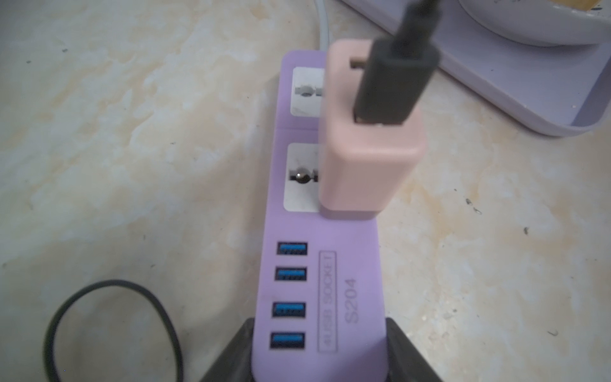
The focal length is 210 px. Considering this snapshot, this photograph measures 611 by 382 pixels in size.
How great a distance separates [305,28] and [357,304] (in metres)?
0.18

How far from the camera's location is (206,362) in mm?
90

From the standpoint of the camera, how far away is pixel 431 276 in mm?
110

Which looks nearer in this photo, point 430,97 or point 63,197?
point 63,197

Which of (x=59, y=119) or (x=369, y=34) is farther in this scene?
(x=369, y=34)

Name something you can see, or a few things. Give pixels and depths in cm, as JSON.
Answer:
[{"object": "power strip", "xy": [361, 252], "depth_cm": 8.2}]

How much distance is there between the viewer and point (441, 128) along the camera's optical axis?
0.14 m

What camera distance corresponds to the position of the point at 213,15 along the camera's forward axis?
16.6 cm

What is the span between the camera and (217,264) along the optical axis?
0.340 feet

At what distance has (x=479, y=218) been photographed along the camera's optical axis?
12.3 centimetres

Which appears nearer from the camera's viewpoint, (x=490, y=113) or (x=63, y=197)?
(x=63, y=197)

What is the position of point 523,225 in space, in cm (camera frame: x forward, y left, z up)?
(12.3, -12.4, -1.6)

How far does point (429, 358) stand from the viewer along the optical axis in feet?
0.32

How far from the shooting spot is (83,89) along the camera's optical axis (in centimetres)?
13.3

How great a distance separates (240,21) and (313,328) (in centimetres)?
20.1

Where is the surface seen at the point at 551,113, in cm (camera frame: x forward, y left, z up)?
(14.5, -16.6, 5.3)

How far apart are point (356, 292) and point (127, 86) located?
17.6 centimetres

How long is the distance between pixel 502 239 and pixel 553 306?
1.42 inches
